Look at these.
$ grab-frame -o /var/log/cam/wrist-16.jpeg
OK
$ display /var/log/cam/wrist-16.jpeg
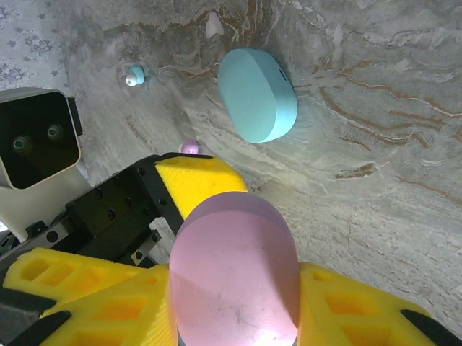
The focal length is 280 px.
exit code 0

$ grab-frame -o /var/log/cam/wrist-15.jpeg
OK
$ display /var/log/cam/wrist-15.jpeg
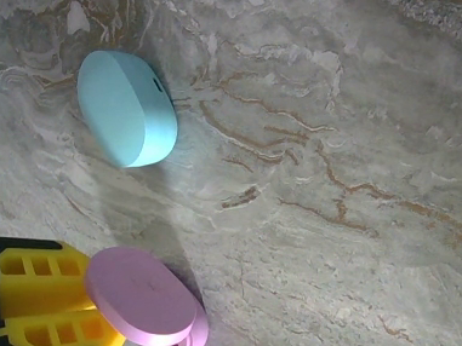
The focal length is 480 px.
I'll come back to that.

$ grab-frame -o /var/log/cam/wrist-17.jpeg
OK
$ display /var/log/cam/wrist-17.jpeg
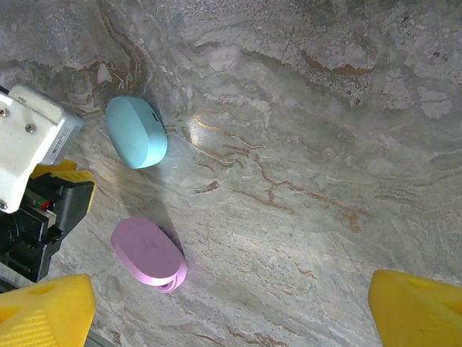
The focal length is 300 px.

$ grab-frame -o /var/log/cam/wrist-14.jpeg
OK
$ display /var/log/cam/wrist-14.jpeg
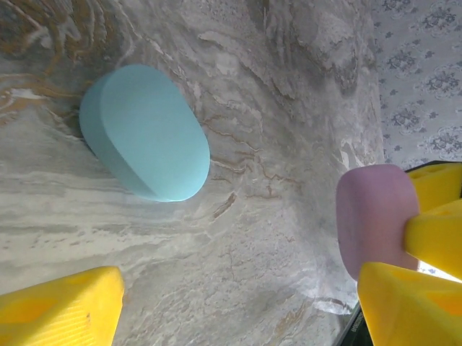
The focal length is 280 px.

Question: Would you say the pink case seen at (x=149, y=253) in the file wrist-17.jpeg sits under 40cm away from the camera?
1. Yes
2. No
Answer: 1.

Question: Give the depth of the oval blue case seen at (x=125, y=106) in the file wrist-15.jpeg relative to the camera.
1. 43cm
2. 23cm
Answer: 2.

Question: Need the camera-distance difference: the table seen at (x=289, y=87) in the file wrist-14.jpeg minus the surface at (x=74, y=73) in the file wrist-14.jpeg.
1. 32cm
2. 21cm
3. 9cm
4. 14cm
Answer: 4.

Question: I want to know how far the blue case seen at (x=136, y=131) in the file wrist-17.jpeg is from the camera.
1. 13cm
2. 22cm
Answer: 2.

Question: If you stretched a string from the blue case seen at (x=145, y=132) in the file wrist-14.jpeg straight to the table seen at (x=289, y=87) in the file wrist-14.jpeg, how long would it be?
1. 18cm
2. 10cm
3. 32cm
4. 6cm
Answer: 1.

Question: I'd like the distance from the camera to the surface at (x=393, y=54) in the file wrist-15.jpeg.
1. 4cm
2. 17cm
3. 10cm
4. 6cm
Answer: 2.

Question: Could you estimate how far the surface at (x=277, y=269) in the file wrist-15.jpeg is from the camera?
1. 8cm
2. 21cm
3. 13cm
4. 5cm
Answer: 2.

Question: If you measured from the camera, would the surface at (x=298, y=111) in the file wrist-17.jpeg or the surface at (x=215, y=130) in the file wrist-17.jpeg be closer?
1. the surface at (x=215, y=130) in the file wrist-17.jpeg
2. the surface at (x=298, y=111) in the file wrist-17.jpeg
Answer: 2.

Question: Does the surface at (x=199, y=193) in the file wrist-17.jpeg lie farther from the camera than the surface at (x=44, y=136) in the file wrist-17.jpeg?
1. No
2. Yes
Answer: 2.

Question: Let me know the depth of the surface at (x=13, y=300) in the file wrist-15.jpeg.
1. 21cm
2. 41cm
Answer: 1.

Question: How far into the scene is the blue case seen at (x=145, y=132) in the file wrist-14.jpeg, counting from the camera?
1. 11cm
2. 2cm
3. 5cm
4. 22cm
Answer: 1.

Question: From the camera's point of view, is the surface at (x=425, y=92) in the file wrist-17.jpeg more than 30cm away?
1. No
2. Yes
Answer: 1.

